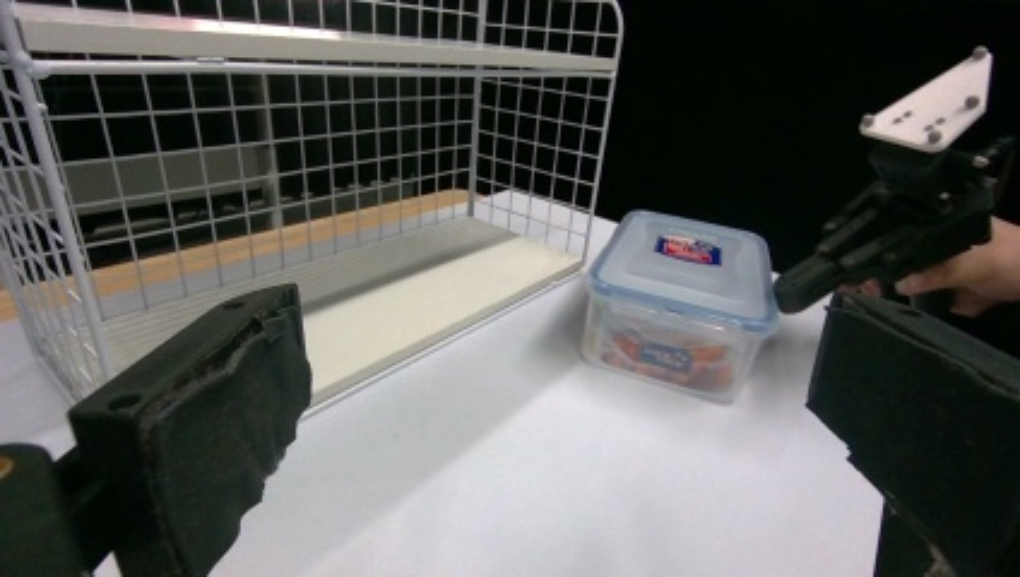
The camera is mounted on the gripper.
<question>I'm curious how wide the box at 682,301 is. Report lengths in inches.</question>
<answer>The box at 682,301: about 4.6 in.</answer>
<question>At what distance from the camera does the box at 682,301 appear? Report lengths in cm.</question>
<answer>The camera is 33.8 cm from the box at 682,301.</answer>
